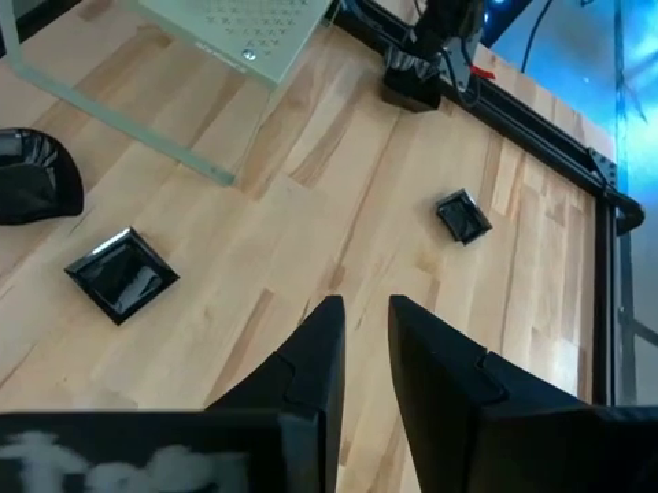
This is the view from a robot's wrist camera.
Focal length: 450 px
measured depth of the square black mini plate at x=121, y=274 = 36 centimetres
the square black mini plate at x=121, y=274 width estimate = 6 centimetres
